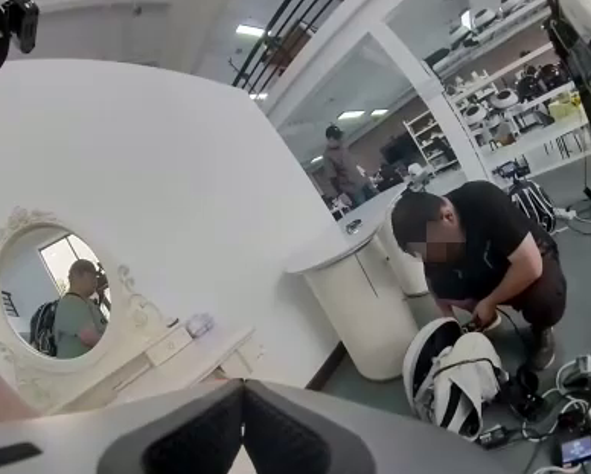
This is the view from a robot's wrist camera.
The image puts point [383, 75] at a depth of four hundred fifty-three centimetres.
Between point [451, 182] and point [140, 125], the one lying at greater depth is point [451, 182].
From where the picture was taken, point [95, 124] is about eighty-seven centimetres away.
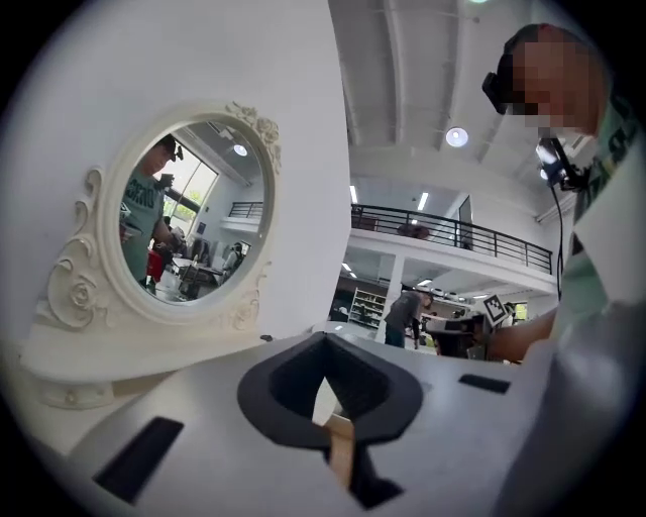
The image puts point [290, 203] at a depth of sixty-eight centimetres.
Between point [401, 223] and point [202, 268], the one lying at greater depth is point [401, 223].
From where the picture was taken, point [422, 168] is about four hundred fourteen centimetres away.
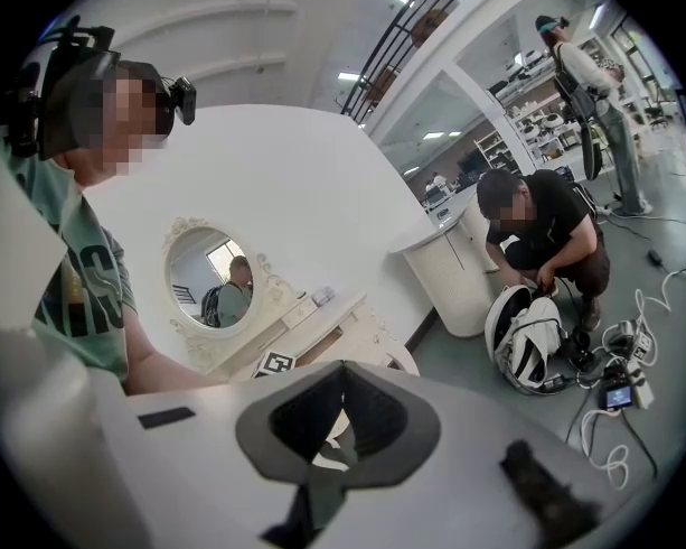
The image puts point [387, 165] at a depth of one hundred forty-five centimetres.
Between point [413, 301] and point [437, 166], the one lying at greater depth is point [437, 166].
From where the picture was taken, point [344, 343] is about fifty-five centimetres away.
